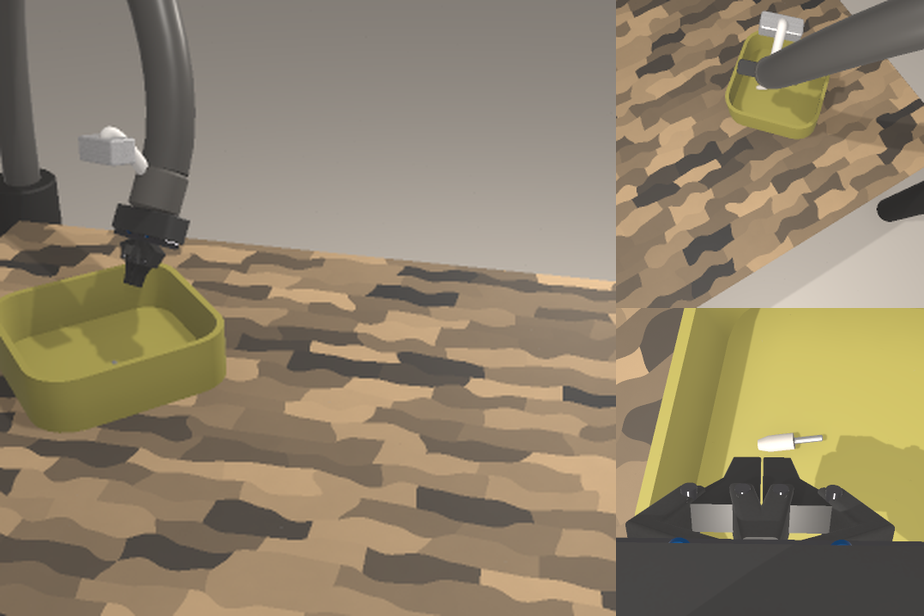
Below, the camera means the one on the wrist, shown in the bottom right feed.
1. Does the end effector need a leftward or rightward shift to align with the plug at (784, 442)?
right
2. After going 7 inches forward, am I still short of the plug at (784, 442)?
Nope.
